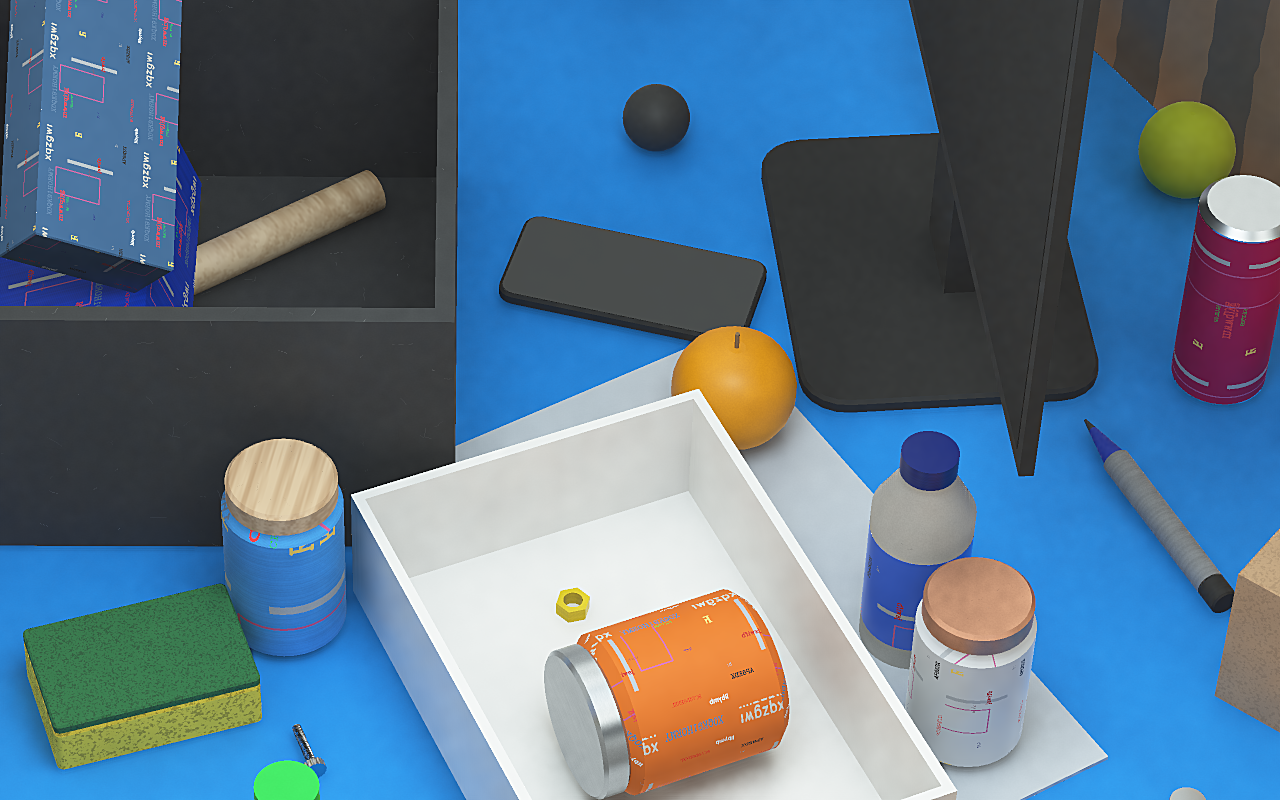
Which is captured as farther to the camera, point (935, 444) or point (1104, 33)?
point (1104, 33)

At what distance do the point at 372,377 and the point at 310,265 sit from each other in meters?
0.253

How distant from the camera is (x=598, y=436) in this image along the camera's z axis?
7.447 feet

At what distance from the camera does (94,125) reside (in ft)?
7.459

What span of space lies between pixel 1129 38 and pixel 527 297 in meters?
0.445

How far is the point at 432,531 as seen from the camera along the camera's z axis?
7.430ft

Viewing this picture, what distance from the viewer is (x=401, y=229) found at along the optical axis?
247.2 centimetres

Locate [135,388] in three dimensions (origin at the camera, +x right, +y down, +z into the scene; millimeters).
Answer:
(-261, -6, 2211)

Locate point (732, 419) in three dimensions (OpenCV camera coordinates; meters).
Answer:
(0.050, 0.011, 2.320)

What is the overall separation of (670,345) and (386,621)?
0.924ft

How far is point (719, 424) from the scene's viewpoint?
2269 millimetres

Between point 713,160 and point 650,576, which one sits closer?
point 650,576

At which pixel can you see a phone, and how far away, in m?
(630, 280), 2.440 m

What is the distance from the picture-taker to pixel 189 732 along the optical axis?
220.1cm

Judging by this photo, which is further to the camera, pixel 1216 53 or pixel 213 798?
pixel 1216 53

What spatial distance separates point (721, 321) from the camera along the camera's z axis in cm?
241.9

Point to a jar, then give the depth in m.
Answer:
[972,660], 2.144 m

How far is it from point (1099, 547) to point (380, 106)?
0.491 m

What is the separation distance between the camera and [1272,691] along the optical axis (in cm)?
221.7
